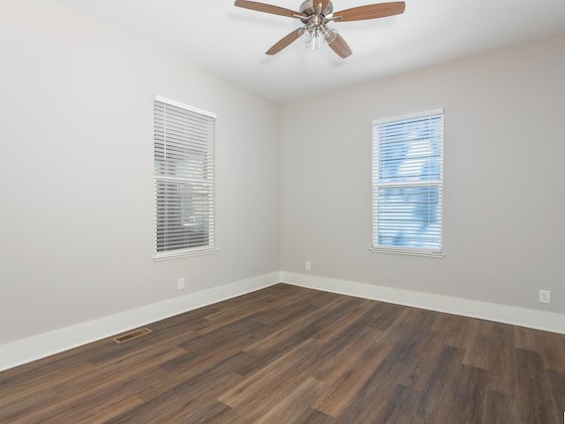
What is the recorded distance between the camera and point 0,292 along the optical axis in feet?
7.22

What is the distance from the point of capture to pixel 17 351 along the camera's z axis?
2264 millimetres

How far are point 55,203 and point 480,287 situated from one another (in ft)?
14.1

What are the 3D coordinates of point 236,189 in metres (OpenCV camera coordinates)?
(-0.65, -0.32, 4.21)

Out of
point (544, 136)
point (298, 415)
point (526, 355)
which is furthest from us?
point (544, 136)

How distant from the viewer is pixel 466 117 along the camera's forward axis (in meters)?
3.45

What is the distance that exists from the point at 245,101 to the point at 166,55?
130 centimetres

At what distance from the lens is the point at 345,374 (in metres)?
2.20

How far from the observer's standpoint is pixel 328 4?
216 cm

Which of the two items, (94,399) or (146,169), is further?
(146,169)

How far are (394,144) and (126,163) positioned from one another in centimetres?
317

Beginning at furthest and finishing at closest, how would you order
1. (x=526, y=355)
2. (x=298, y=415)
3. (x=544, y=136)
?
1. (x=544, y=136)
2. (x=526, y=355)
3. (x=298, y=415)

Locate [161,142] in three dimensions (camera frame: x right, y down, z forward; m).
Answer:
(-1.33, -0.76, 3.27)

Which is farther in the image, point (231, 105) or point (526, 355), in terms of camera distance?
point (231, 105)

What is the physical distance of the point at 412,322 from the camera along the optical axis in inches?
128

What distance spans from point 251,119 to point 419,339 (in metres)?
3.50

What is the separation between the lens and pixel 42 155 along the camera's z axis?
2407 mm

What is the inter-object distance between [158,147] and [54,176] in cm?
103

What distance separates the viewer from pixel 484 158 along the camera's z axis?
3353 mm

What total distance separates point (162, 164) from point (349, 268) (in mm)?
2811

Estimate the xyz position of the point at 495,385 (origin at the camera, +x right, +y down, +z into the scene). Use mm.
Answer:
(1464, 1193, 2088)

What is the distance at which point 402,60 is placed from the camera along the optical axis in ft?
11.3

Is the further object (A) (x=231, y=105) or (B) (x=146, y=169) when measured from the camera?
(A) (x=231, y=105)
